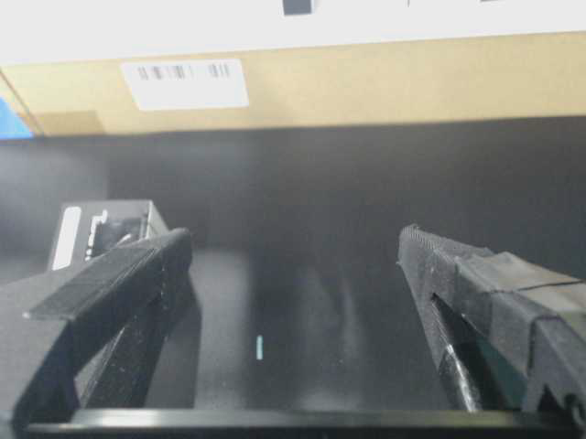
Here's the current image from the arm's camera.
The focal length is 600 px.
1. How far does the spot at pixel (x=200, y=418) lie from the point of view of this shot?
a. 53 mm
b. 78 mm
c. 36 mm
b
2. How far does the spot at pixel (x=413, y=129) lie from the point of view of this shot?
a. 378 mm
b. 195 mm
c. 101 mm
d. 734 mm
a
3. How far does the spot at pixel (x=321, y=334) lie from the point of view of this shot?
a. 150 mm
b. 71 mm
c. 317 mm
c
